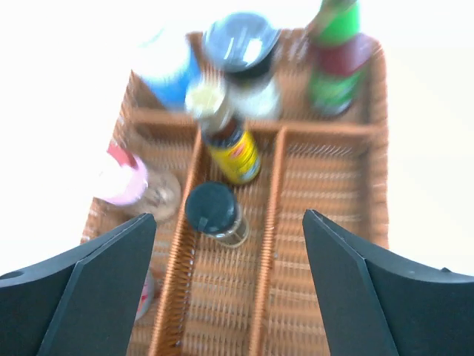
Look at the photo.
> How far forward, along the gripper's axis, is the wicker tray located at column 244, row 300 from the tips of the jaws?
Approximately 1.7 centimetres.
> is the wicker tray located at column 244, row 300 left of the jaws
No.
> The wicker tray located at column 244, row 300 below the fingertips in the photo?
Yes.
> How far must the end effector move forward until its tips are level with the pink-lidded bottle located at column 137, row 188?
Approximately 8.2 centimetres.
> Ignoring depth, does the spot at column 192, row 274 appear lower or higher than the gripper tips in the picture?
Lower.
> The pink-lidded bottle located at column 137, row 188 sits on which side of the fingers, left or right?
Left.
